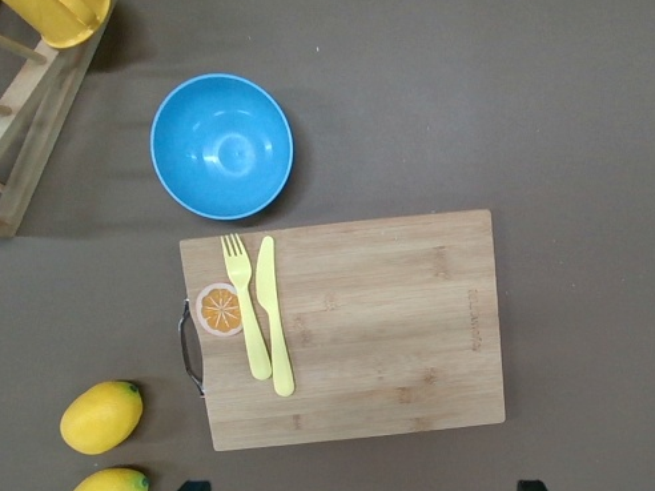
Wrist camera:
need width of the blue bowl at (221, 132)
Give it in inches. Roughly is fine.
5 inches
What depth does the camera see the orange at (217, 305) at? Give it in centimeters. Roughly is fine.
55 centimeters
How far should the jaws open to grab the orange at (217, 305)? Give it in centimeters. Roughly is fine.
5 centimeters
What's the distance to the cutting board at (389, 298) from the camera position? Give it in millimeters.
553 millimeters
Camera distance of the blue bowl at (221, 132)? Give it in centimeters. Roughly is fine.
52 centimeters
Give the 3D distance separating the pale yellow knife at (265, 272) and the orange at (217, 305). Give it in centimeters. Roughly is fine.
6 centimeters
